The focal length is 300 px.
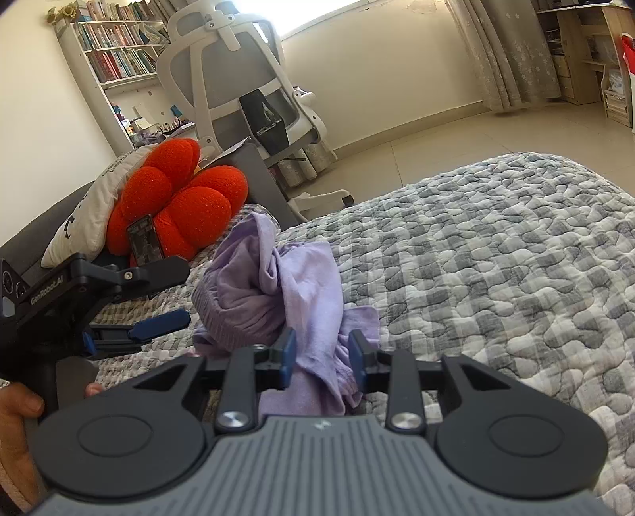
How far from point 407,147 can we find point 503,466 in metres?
1.991

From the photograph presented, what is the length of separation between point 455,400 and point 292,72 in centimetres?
235.3

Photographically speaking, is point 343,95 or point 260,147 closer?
point 260,147

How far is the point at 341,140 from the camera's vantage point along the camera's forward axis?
2139mm

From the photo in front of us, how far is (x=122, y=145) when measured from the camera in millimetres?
1214

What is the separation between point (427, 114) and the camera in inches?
74.67

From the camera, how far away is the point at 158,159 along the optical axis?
22.70 inches

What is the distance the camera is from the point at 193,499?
0.109 feet

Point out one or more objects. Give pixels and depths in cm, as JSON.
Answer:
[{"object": "red flower-shaped cushion", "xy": [179, 199], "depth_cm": 57.2}, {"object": "office chair", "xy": [238, 79], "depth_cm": 91.3}, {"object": "quilt", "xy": [496, 258], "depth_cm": 20.4}, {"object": "white pillow", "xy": [87, 214], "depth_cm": 54.5}, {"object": "phone", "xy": [145, 240], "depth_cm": 52.2}]

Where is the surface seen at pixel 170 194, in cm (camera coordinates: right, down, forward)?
(-35.5, -16.4, 62.6)

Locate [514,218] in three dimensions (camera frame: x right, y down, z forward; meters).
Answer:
(0.179, -0.041, 0.227)

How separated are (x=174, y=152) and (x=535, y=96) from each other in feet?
7.245

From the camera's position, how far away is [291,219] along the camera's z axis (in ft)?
3.320

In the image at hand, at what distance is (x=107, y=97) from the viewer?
1.153 m

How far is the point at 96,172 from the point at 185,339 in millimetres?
1345

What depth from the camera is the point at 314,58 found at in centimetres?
179.9

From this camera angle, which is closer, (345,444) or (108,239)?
(345,444)

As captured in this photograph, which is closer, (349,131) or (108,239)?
(108,239)
